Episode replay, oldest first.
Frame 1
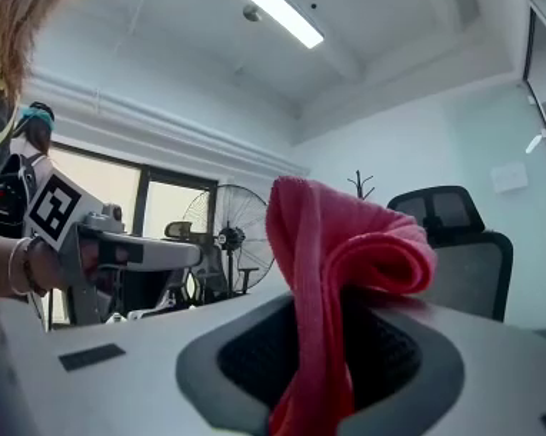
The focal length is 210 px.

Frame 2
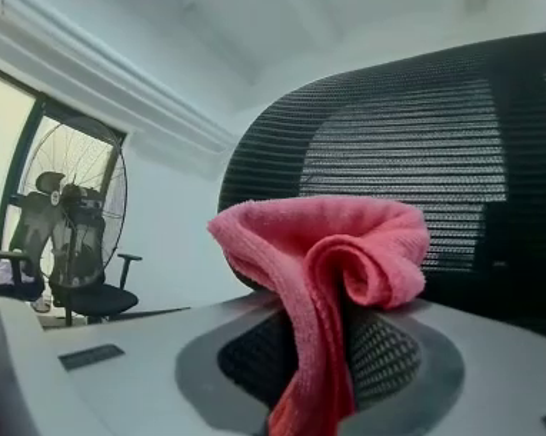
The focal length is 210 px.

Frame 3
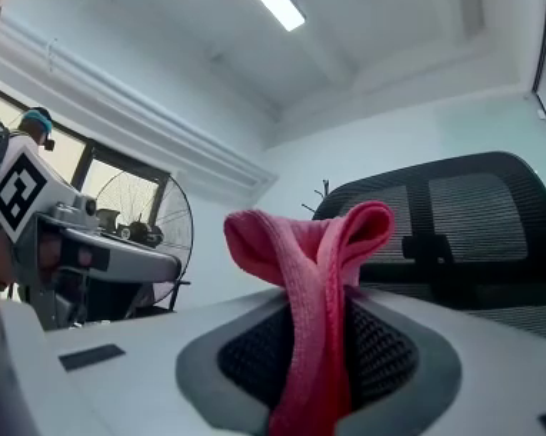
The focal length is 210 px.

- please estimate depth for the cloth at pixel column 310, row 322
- Close to 0.09 metres.
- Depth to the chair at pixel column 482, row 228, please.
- About 0.19 metres.
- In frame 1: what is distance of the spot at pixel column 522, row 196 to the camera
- Around 1.02 metres.
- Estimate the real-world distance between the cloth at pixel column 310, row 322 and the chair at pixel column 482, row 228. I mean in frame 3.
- That's roughly 0.26 metres.
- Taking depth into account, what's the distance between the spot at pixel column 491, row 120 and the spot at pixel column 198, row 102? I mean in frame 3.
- About 2.99 metres.
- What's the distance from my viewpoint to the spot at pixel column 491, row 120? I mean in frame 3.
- The spot at pixel column 491, row 120 sits about 1.01 metres away.
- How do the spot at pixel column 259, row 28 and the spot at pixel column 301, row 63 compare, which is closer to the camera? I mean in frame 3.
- The spot at pixel column 259, row 28 sits closer.
